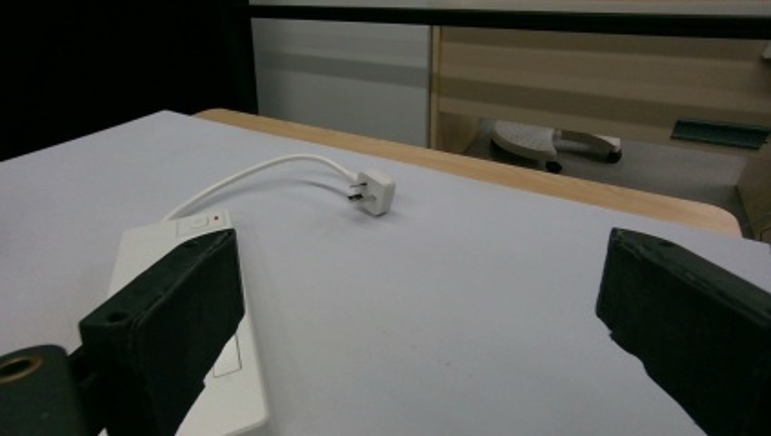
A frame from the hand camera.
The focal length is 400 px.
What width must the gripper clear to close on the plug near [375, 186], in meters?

0.04 m

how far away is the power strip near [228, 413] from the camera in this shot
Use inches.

7 in

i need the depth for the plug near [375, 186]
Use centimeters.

36 cm

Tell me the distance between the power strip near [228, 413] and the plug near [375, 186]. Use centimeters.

22 cm

